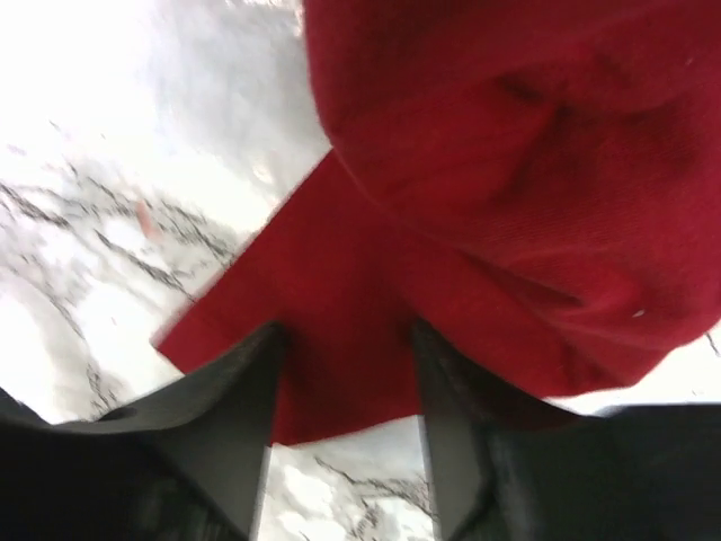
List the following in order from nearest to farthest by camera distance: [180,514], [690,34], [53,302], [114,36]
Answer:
1. [180,514]
2. [690,34]
3. [114,36]
4. [53,302]

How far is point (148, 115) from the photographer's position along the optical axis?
0.140 meters

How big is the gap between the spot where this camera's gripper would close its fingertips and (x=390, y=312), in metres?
0.016

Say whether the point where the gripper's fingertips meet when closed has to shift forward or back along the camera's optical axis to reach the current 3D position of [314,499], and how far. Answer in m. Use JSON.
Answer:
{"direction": "forward", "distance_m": 0.023}

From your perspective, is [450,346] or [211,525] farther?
[450,346]

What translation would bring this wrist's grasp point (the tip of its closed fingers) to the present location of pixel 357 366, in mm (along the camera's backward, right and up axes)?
(-5, 4, -13)

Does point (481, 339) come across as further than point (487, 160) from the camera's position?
Yes

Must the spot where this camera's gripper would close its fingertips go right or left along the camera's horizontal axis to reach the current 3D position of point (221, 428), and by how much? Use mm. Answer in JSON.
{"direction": "left", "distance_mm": 21}

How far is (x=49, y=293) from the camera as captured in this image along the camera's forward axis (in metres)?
0.157

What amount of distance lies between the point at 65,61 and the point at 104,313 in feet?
0.274

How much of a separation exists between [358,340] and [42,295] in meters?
0.115

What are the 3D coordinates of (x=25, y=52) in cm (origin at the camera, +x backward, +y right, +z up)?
(-13.8, -10.6, 6.9)

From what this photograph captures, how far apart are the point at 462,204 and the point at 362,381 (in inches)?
2.74

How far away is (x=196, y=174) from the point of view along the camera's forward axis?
0.472 feet

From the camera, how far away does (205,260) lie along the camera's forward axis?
151 millimetres

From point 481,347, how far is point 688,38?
104 millimetres

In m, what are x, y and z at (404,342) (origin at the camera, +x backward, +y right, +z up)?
(-0.151, 0.014, -0.024)

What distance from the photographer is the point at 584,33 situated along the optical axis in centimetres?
11.6

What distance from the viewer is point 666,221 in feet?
0.405

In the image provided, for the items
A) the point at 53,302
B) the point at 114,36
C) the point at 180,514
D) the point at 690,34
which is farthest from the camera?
the point at 53,302

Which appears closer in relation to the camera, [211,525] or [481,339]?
[211,525]

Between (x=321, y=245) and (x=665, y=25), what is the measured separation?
11.2cm

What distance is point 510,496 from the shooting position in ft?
0.186

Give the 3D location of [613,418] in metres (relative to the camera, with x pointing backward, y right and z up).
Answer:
(-0.035, 0.020, -0.012)

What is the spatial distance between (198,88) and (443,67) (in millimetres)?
75

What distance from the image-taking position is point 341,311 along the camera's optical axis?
15.0 cm

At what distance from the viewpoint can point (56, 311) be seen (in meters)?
0.158
